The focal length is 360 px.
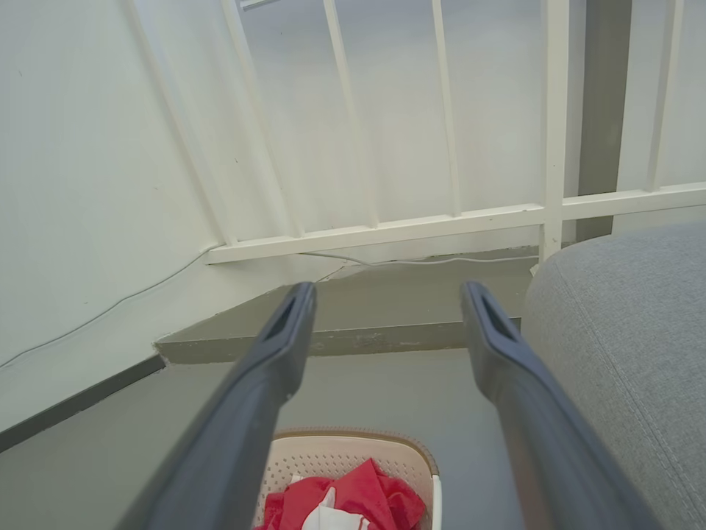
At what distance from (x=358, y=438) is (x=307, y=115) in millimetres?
838

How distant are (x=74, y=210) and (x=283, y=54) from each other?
2.050 ft

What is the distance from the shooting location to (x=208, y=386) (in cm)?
89.0

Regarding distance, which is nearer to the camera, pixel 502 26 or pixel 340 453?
pixel 340 453

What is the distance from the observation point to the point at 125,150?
2.713ft

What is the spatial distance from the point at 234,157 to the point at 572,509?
102.1cm

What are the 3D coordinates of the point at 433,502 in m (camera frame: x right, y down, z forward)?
(0.091, 0.269, 0.398)

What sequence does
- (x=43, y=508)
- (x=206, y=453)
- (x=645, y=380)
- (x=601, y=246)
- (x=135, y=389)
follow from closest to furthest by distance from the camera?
1. (x=206, y=453)
2. (x=645, y=380)
3. (x=601, y=246)
4. (x=43, y=508)
5. (x=135, y=389)

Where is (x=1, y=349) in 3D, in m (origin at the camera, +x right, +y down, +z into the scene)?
(-0.775, 0.186, 0.800)

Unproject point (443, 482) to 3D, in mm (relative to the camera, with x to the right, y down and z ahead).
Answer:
(138, 334, 541)

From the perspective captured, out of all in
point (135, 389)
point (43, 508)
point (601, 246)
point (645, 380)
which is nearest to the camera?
point (645, 380)

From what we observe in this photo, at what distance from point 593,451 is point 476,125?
39.76 inches

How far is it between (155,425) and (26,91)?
73.5cm

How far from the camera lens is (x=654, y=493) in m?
0.209

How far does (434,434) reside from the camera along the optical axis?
62.1cm

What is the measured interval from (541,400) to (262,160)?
101.8 cm

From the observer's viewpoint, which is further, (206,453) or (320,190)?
(320,190)

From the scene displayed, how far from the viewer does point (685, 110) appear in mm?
665

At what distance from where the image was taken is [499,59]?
2.800 feet

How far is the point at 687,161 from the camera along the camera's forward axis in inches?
27.75

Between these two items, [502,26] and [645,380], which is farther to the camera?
[502,26]

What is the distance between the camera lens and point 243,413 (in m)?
0.070

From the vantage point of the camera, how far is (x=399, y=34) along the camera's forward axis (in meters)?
0.870
